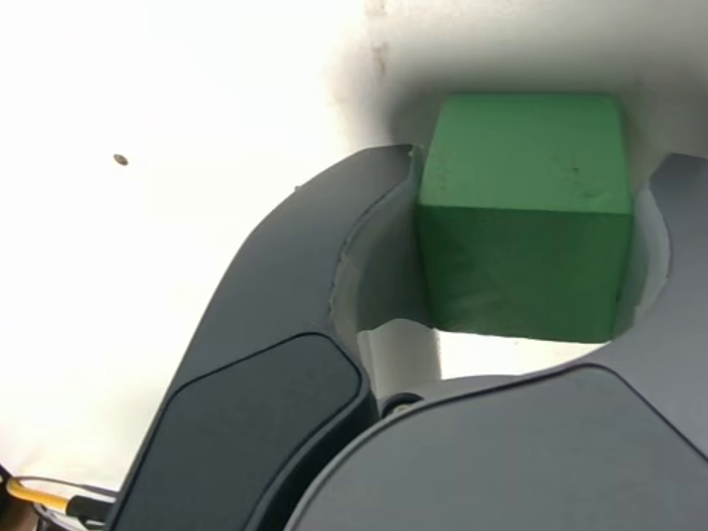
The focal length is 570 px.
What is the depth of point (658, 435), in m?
0.055
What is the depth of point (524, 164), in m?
0.109
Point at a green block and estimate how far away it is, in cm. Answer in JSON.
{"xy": [524, 196], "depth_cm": 10.2}
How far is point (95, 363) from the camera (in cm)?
27.7
